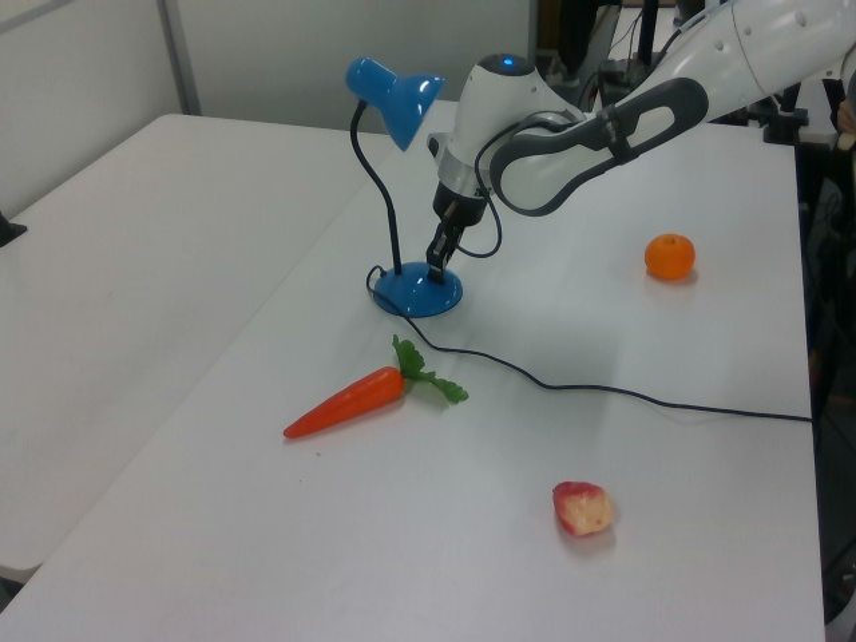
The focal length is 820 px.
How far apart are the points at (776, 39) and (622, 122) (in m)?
0.17
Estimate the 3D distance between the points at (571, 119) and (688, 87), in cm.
17.4
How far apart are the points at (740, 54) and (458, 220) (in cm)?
41.7
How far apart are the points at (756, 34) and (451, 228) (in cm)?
45.5
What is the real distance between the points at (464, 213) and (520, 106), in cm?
17.3
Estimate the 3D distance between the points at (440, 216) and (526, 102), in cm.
20.5
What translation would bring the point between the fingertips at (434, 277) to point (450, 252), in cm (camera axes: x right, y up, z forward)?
2.3, 3.4, -6.1
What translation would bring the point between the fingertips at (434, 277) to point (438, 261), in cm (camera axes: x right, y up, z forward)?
0.5, 1.8, -9.0
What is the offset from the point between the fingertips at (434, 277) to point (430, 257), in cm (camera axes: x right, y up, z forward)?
-0.6, 2.4, -9.0
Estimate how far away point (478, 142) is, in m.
1.04
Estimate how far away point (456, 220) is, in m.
1.13
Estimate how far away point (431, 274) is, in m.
1.23
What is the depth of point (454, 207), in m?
1.11
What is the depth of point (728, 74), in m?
0.87
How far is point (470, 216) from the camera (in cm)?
112.4
